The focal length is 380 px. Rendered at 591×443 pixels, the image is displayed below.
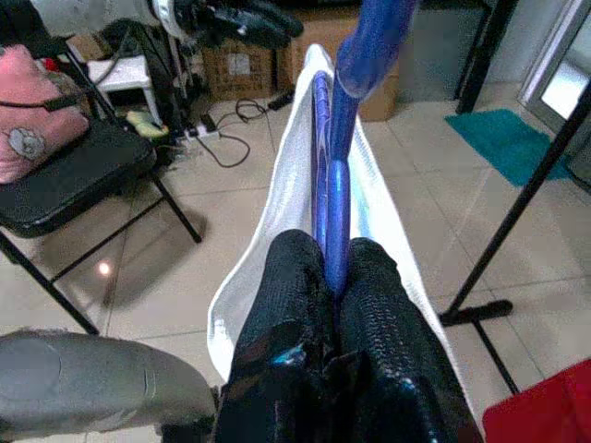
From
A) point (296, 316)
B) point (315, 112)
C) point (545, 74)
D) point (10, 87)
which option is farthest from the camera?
point (545, 74)

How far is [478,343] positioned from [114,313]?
1.02 m

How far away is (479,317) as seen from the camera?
0.99 m

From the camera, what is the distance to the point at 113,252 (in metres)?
1.24

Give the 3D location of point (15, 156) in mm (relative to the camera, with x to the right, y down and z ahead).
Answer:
(-689, -151, 908)

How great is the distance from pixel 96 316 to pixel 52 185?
1.330 ft

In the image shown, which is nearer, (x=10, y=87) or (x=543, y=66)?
(x=10, y=87)

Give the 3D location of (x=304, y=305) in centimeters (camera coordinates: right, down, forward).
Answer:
(0.2, 1.5, 6.4)

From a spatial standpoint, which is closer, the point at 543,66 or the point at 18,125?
the point at 18,125

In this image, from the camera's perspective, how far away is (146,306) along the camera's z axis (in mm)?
1094

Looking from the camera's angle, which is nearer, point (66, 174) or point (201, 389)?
point (201, 389)

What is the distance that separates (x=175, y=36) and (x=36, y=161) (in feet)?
2.63

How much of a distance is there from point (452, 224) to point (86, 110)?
1287 mm

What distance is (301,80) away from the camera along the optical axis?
16.9cm

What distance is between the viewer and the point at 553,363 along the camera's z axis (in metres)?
0.94

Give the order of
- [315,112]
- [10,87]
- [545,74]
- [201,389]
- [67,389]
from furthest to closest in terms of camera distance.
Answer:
1. [545,74]
2. [10,87]
3. [201,389]
4. [67,389]
5. [315,112]

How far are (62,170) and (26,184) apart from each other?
3.39 inches

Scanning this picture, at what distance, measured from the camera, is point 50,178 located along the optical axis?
0.93m

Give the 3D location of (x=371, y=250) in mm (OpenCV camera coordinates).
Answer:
(17, 7, 83)

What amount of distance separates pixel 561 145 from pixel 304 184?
0.69 m

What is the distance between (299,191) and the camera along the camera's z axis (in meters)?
0.15

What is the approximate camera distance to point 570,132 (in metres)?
0.63

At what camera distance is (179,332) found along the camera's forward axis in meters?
1.03
